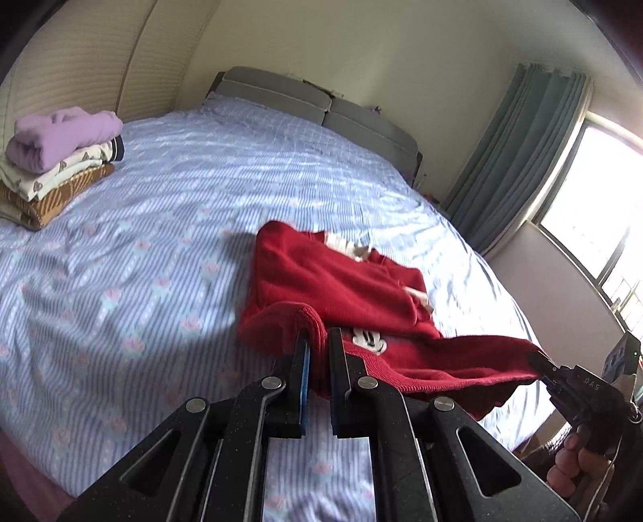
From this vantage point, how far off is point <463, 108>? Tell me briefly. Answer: Roughly 1.797 m from the viewpoint.
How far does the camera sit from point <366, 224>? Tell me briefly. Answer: Point <366, 224> sits about 0.608 m away.
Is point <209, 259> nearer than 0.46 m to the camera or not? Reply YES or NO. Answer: YES
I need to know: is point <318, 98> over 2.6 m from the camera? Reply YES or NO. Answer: NO
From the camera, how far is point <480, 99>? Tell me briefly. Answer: 1.699 m from the camera.
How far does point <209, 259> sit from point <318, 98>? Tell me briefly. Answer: Estimated: 1.925 m.
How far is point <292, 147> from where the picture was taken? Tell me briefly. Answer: It's about 0.993 m away.
